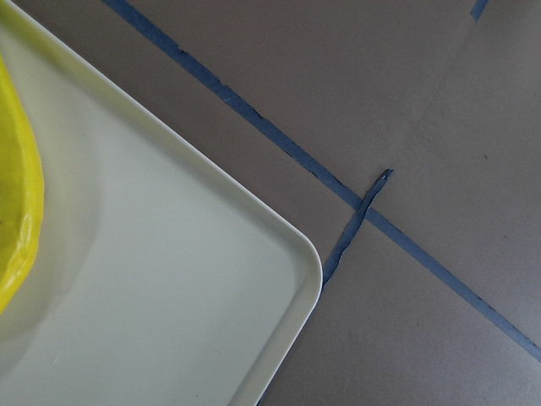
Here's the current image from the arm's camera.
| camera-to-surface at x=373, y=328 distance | 0.289 m. |
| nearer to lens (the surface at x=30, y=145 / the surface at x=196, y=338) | The surface at x=30, y=145. |
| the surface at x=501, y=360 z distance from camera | 0.337 m. |
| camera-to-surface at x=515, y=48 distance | 0.361 m. |
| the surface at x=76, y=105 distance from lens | 0.221 m. |
